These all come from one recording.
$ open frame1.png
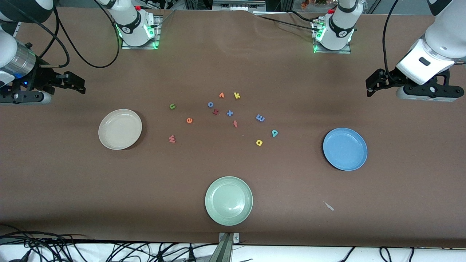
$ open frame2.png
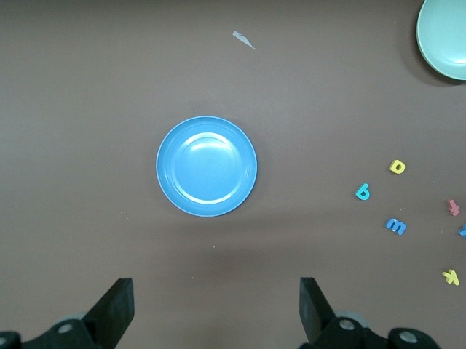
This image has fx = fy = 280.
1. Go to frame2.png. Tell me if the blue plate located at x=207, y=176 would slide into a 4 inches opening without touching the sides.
Nope.
